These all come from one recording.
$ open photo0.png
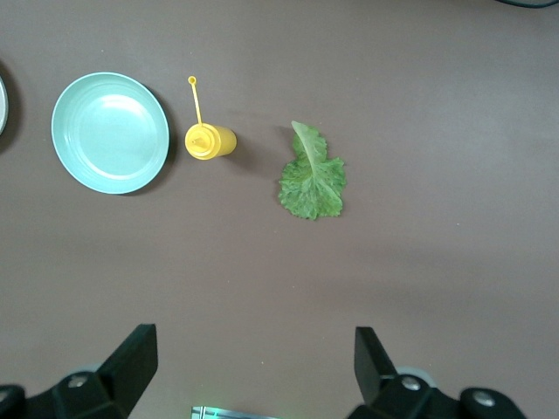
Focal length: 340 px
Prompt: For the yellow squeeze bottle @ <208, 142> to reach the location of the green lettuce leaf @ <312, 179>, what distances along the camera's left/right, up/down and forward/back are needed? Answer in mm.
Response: Right by 147 mm, down by 36 mm, forward by 135 mm.

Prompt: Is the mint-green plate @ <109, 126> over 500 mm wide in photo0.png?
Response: No.

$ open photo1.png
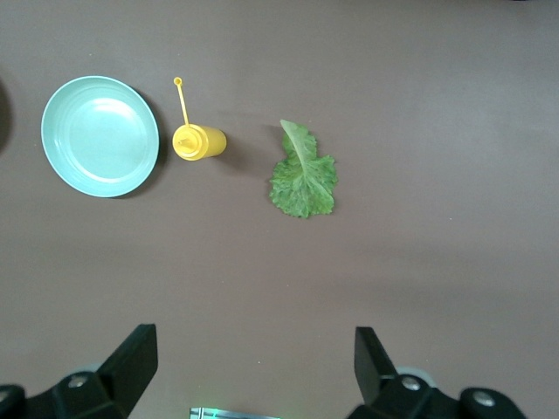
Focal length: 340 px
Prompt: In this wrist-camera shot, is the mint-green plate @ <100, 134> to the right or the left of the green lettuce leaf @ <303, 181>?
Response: Left.

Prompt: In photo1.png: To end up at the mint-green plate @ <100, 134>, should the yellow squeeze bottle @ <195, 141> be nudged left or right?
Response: Left.

